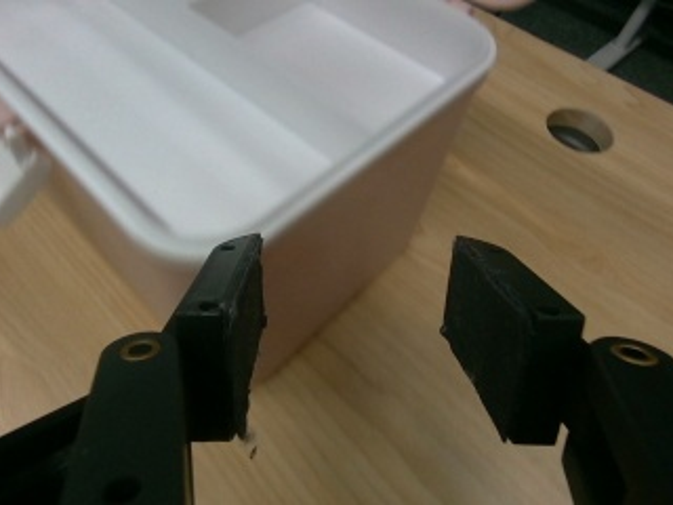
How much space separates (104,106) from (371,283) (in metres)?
0.163

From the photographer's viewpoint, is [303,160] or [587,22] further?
[587,22]

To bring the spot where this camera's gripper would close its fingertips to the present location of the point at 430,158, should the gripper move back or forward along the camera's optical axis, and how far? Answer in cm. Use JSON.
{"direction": "forward", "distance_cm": 7.7}

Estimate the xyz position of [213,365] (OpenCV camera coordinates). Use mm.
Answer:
(-19, 17, 70)

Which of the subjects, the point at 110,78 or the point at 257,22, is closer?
the point at 110,78

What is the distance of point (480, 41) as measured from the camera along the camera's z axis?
185 mm

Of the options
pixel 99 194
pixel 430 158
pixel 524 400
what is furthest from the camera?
pixel 430 158

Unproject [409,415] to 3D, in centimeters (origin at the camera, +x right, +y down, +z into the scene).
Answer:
(3.5, 8.1, 22.8)

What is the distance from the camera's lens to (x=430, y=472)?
21.5 centimetres

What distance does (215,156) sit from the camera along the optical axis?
0.165 m

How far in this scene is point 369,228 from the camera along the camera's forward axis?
0.190 meters

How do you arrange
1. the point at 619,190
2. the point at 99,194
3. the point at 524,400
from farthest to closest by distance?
1. the point at 619,190
2. the point at 99,194
3. the point at 524,400

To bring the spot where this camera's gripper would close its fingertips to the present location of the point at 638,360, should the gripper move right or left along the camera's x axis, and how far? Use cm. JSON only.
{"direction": "right", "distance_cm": 4.0}

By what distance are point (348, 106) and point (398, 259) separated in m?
0.110

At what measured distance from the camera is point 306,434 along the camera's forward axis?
218 mm

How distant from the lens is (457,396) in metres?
0.236

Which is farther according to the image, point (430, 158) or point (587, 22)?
point (587, 22)

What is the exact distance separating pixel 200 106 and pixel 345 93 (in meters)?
0.063

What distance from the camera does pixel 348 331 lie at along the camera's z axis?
249 millimetres

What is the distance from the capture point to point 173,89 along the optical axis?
0.183 metres

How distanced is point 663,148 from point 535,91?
10.1 centimetres

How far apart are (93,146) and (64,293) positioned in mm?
120

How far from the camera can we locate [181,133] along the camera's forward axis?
0.170m

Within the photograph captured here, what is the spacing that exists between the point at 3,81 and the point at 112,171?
0.042 meters

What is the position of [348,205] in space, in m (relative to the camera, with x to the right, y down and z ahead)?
(0.003, -0.015, 0.146)

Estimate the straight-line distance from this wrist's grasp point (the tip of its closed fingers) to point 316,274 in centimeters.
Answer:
6.6

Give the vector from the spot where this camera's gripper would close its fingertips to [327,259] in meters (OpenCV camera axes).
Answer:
(-0.006, -0.004, 0.062)
